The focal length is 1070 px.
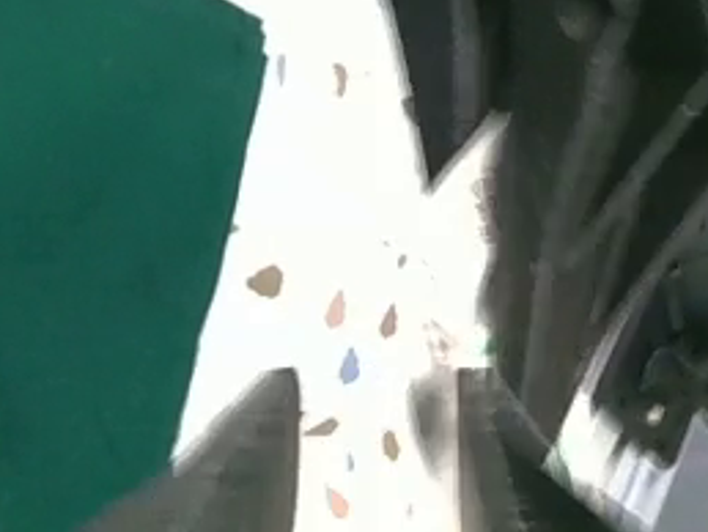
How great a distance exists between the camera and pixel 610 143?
7.12 inches

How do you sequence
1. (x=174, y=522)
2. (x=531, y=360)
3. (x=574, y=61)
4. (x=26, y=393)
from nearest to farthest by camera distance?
(x=174, y=522) < (x=574, y=61) < (x=531, y=360) < (x=26, y=393)

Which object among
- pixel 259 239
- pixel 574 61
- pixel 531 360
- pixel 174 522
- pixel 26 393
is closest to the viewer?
pixel 174 522

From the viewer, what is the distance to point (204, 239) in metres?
0.455

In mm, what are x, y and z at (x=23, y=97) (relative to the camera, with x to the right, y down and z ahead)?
(-127, -65, 418)

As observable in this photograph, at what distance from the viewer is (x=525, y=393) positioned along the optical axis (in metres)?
0.184

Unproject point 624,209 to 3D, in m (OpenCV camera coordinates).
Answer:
(0.049, -0.010, 0.192)

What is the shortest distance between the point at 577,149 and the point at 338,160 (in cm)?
34.6

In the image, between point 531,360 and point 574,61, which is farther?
point 531,360

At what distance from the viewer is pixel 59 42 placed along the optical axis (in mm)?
430

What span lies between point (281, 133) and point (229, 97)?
32 mm

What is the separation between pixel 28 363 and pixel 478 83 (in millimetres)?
281

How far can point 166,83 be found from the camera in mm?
455

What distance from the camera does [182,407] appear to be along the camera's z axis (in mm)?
439

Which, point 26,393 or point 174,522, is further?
point 26,393

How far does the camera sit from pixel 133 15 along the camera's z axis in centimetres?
45.1

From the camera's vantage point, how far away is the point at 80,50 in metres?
0.435

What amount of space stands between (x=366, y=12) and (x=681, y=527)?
341 millimetres

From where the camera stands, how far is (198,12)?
472 millimetres

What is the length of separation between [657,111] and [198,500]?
0.124 metres

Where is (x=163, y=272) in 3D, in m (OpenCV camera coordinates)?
(-0.077, 0.002, 0.442)

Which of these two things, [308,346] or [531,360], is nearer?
[531,360]

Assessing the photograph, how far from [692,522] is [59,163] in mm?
413
